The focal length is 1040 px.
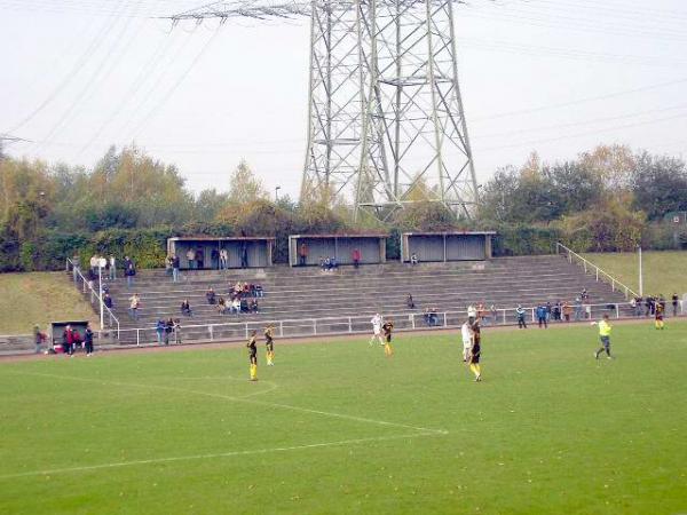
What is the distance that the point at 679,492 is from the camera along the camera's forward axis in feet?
50.0

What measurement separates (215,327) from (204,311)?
440cm

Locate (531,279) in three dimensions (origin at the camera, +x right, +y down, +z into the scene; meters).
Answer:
(13.38, 1.59, 74.12)

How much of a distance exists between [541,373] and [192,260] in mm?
40684

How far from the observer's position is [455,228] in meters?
78.9

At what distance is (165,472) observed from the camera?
17.8 metres

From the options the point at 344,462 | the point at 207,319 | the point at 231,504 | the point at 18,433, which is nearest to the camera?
the point at 231,504

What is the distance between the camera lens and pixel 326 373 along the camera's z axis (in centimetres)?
3416

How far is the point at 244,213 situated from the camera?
7331cm

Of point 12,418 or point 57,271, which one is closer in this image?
point 12,418

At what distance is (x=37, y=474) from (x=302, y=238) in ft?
181

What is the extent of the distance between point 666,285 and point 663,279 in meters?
1.32

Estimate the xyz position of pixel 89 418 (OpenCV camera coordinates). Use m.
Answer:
(-6.07, 3.85, 24.98)

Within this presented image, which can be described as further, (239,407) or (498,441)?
(239,407)

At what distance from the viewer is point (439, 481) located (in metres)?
16.4

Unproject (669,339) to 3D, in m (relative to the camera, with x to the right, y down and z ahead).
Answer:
(13.66, 3.43, 43.75)

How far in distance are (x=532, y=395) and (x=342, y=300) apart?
40.4 m

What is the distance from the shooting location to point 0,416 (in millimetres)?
26016

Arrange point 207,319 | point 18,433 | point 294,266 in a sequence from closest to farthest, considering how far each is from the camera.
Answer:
point 18,433 → point 207,319 → point 294,266

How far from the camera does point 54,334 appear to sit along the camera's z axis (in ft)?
166

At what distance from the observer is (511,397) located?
84.6 ft

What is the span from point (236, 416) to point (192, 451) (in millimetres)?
4870

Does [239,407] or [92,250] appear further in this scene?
[92,250]
